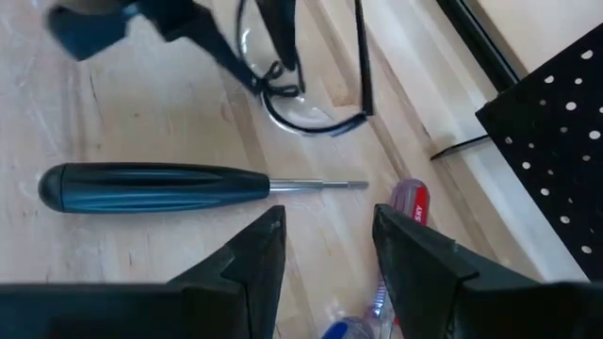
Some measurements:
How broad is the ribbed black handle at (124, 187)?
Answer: 2.6 centimetres
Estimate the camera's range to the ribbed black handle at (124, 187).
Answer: 15.6 centimetres
